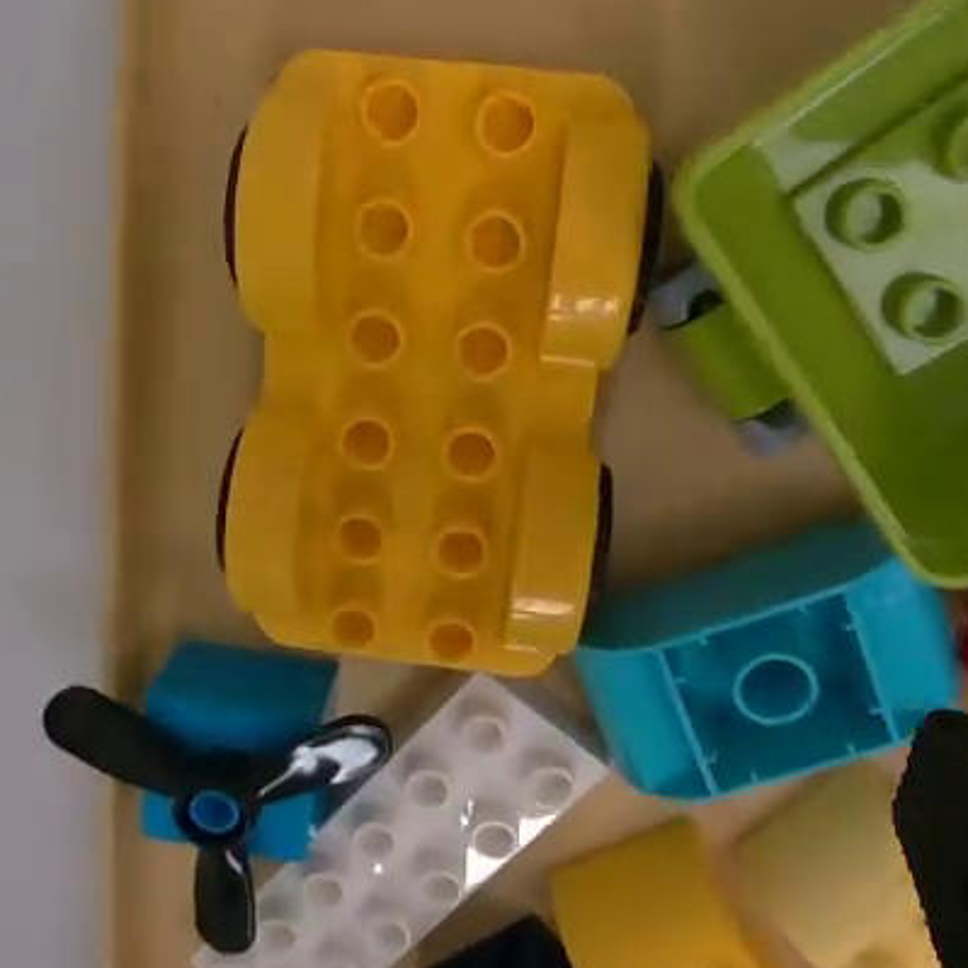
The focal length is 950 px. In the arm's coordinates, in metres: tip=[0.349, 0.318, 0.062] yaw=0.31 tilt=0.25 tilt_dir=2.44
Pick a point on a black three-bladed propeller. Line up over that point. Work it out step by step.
Black three-bladed propeller: at (219, 813)
Where the gripper would land: (493, 559)
Gap right in the picture ≈ -0.052 m
Gap up in the picture ≈ -0.056 m
Picture right, in the arm's axes = (cos(yaw), sin(yaw)) = (cos(0.31), sin(0.31)) = (0.952, 0.305)
Picture up, in the arm's axes = (-sin(yaw), cos(yaw)) = (-0.305, 0.952)
Move = gap right * picture right + gap up * picture up = -0.052 * (0.952, 0.305) + (-0.056) * (-0.305, 0.952) = (-0.032, -0.069) m
Target = tip + move = (0.349, 0.318) + (-0.032, -0.069) = (0.317, 0.249) m
Length of the move = sqrt((-0.032)^2 + (-0.069)^2) = 0.076 m
Lined up already (within 0.02 m)? 0.076 >= 0.02, so no
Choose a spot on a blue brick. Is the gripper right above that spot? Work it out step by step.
Blue brick: at (238, 685)
Where the gripper would land: (493, 559)
Gap right in the picture ≈ -0.050 m
Gap up in the picture ≈ -0.034 m
Picture right, in the arm's axes = (cos(yaw), sin(yaw)) = (cos(0.31), sin(0.31)) = (0.952, 0.305)
Picture up, in the arm's axes = (-sin(yaw), cos(yaw)) = (-0.305, 0.952)
Move = gap right * picture right + gap up * picture up = -0.050 * (0.952, 0.305) + (-0.034) * (-0.305, 0.952) = (-0.037, -0.048) m
Target = tip + move = (0.349, 0.318) + (-0.037, -0.048) = (0.312, 0.270) m
Length of the move = sqrt((-0.037)^2 + (-0.048)^2) = 0.061 m
Lined up (within 0.02 m)? 0.061 >= 0.02, so no
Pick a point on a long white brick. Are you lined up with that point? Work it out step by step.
Long white brick: at (442, 818)
Where the gripper would land: (493, 559)
Gap right in the picture ≈ -0.012 m
Gap up in the picture ≈ -0.062 m
Picture right, in the arm's axes = (cos(yaw), sin(yaw)) = (cos(0.31), sin(0.31)) = (0.952, 0.305)
Picture up, in the arm's axes = (-sin(yaw), cos(yaw)) = (-0.305, 0.952)
Move = gap right * picture right + gap up * picture up = -0.012 * (0.952, 0.305) + (-0.062) * (-0.305, 0.952) = (0.007, -0.063) m
Target = tip + move = (0.349, 0.318) + (0.007, -0.063) = (0.356, 0.255) m
Length of the move = sqrt(0.007^2 + (-0.063)^2) = 0.063 m
Lined up (within 0.02 m)? 0.063 >= 0.02, so no
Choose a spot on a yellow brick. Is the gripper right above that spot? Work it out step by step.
Yellow brick: at (651, 915)
Where the gripper would land: (493, 559)
Gap right in the picture ≈ 0.030 m
Gap up in the picture ≈ -0.080 m
Picture right, in the arm's axes = (cos(yaw), sin(yaw)) = (cos(0.31), sin(0.31)) = (0.952, 0.305)
Picture up, in the arm's axes = (-sin(yaw), cos(yaw)) = (-0.305, 0.952)
Move = gap right * picture right + gap up * picture up = 0.030 * (0.952, 0.305) + (-0.080) * (-0.305, 0.952) = (0.053, -0.067) m
Target = tip + move = (0.349, 0.318) + (0.053, -0.067) = (0.402, 0.251) m
Length of the move = sqrt(0.053^2 + (-0.067)^2) = 0.085 m
Lined up (within 0.02 m)? 0.085 >= 0.02, so no
